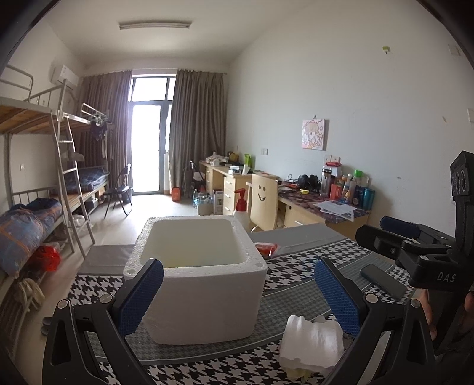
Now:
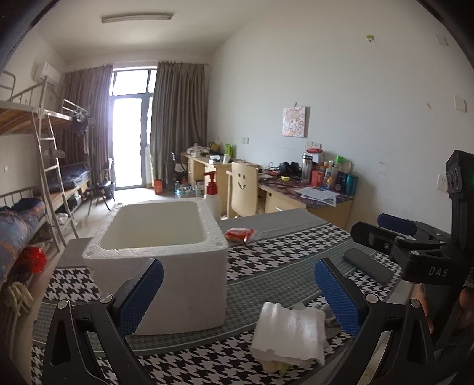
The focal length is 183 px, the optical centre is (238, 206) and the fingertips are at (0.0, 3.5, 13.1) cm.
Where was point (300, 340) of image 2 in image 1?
[322, 350]
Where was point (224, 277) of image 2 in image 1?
[260, 294]
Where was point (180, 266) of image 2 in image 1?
[221, 285]
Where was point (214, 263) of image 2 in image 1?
[253, 283]
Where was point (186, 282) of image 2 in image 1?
[225, 298]
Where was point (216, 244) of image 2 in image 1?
[256, 265]
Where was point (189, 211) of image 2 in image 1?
[223, 230]
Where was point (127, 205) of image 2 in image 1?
[160, 220]
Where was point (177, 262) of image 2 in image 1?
[218, 281]
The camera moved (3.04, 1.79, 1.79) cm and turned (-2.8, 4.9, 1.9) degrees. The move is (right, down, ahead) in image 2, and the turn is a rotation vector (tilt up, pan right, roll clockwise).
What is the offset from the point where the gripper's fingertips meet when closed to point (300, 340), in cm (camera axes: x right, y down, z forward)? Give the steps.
Match in image 1: (322, 350)
Lens distortion: too large to triangulate
Depth by eye ≈ 18.7 cm
Right of the camera ≈ 8.5 cm
Down from the camera ≈ 18.2 cm
From the fingertips = (right, down, depth) − fingertips = (8.5, 18.2, 18.7) − (0.0, 3.5, 13.1) = (8.5, 14.7, 5.6) cm
If I closed now, would that point be between the fingertips? no
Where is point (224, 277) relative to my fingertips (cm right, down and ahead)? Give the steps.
Match in image 1: (260, 294)
Lens distortion: too large to triangulate
Depth by eye ≈ 21.0 cm
Right of the camera ≈ -1.6 cm
Down from the camera ≈ 8.7 cm
From the fingertips = (right, down, depth) − fingertips = (-1.6, 8.7, 21.0) − (0.0, 3.5, 13.1) = (-1.6, 5.2, 7.9) cm
If I closed now, would that point be between the fingertips? no
